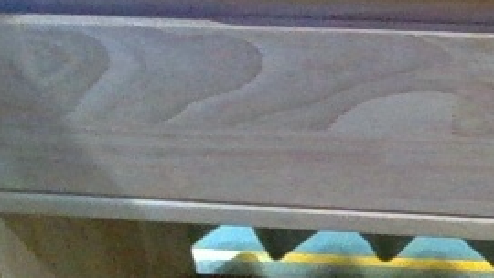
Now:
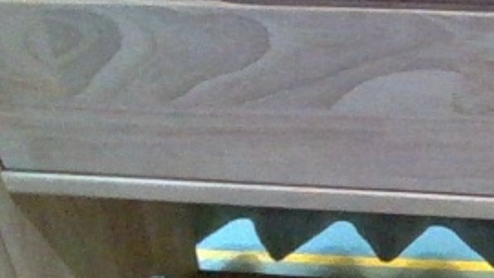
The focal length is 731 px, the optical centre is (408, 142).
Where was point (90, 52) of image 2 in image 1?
[77, 72]
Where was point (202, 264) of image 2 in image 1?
[199, 265]
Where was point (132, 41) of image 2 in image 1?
[120, 62]
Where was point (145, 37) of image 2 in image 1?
[134, 58]
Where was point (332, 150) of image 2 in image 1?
[327, 172]
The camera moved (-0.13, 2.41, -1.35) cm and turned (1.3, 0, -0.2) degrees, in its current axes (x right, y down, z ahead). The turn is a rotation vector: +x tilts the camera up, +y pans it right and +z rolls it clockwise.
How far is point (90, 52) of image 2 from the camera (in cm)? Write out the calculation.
Same point in image 1: (77, 72)
Lens distortion: small
With the camera's turn undone = (77, 72) rotated by (-1.3, 0, 0.2) degrees = (78, 88)
Disparity in y = 88 - 52 = 36 px
Pixels from centre = 88 - 142 = -54 px
Depth = (focal length · move down - pixels from centre · move ahead) / disparity = (731 · 2.41 - (-54) · (-1.35)) / 36 = (1761.71 - 72.9) / 36 = 1688.81 / 36 = 46.9 cm
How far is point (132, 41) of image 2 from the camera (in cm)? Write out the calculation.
Same point in image 1: (120, 62)
Lens distortion: small
With the camera's turn undone = (120, 62) rotated by (-1.3, 0, 0.2) degrees = (121, 78)
Disparity in y = 78 - 41 = 37 px
Pixels from centre = 78 - 142 = -64 px
Depth = (focal length · move down - pixels from centre · move ahead) / disparity = (731 · 2.41 - (-64) · (-1.35)) / 37 = (1761.71 - 86.4) / 37 = 1675.31 / 37 = 45.3 cm
